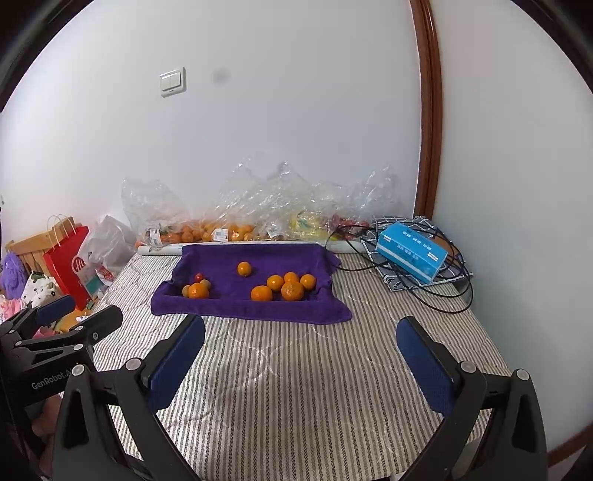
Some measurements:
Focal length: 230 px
The 3D distance between pixel (233, 427) and pixel (239, 410) comes to 1 inch.
Pixel (239, 410) lies at roughly 10 inches from the camera.
The camera sees pixel (284, 141) at a depth of 24 inches.
The camera sees pixel (410, 107) at a depth of 22 inches.
In this image, pixel (321, 108) is behind pixel (460, 328) by roughly 8 inches.
As the crow flies, pixel (270, 338) to pixel (284, 141) is 21 inches.
